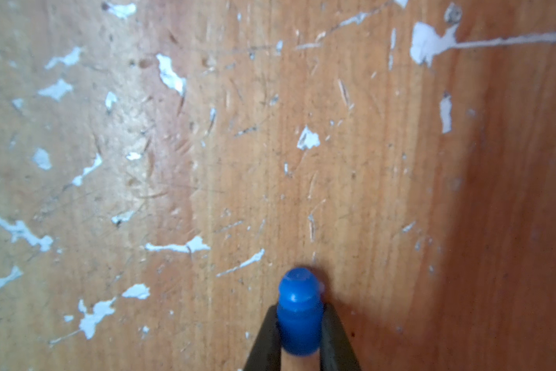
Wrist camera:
So how far is the paint-flecked wooden table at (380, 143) from the bright blue stopper at (299, 312)? No need to be exact. Say it as you would aloud.
two inches

